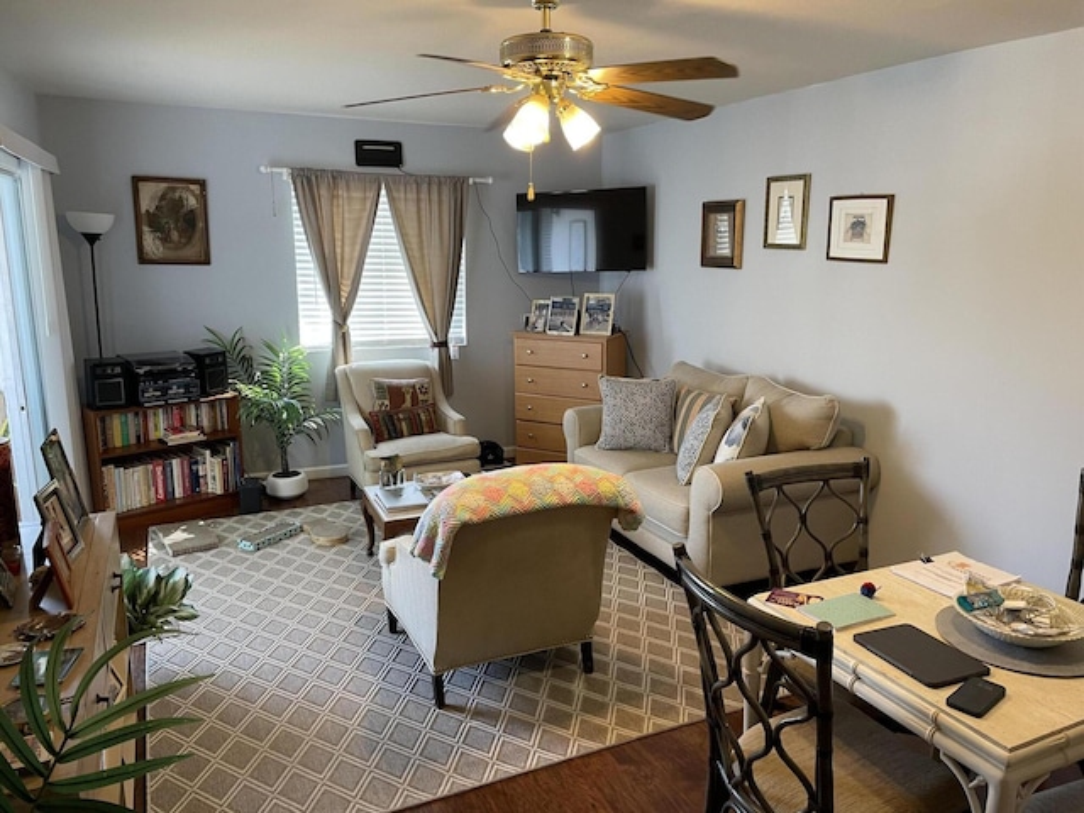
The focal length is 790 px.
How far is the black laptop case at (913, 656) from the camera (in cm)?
183.2
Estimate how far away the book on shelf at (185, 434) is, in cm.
498.4
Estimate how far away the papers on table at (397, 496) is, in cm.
396.3
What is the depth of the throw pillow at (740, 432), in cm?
389.6
